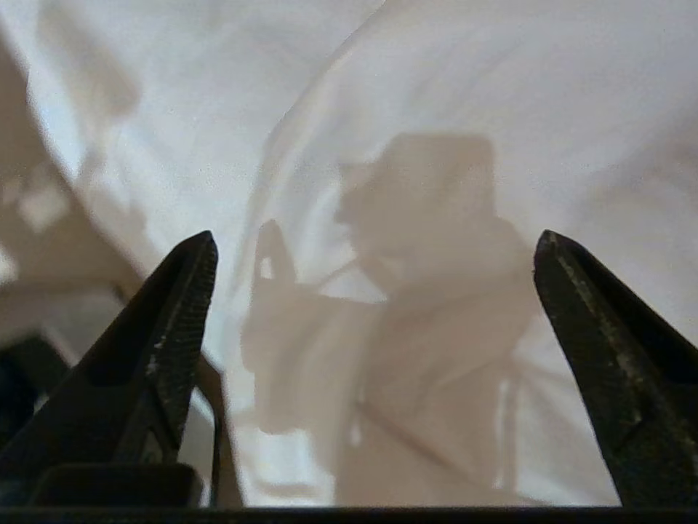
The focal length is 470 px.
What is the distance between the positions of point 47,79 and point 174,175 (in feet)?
0.514

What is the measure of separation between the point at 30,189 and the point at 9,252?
0.483ft

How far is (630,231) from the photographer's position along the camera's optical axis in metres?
0.353

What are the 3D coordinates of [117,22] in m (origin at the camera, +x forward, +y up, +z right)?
(0.394, 0.203, -0.197)

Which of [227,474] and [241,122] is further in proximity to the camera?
[227,474]

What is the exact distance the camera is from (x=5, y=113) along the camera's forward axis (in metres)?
1.077

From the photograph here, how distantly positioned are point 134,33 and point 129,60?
2.5 centimetres

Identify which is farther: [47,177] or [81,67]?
[47,177]

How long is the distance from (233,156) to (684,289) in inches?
13.80

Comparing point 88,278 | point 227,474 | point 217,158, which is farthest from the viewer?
point 88,278

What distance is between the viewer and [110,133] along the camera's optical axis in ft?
1.277

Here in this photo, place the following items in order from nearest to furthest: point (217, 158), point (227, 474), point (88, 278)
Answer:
point (217, 158) < point (227, 474) < point (88, 278)

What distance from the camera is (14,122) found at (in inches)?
42.33

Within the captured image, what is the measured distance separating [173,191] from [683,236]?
393 mm

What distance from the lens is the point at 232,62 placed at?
388 millimetres

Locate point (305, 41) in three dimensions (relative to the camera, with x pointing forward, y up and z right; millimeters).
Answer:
(402, 189, -37)

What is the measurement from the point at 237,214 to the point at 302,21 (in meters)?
0.187

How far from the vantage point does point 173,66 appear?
385mm

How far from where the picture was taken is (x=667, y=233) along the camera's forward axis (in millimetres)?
353

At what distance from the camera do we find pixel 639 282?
13.53 inches

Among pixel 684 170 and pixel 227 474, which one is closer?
pixel 684 170

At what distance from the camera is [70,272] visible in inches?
39.31

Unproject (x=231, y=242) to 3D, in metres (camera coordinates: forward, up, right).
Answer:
(0.350, 0.015, -0.088)
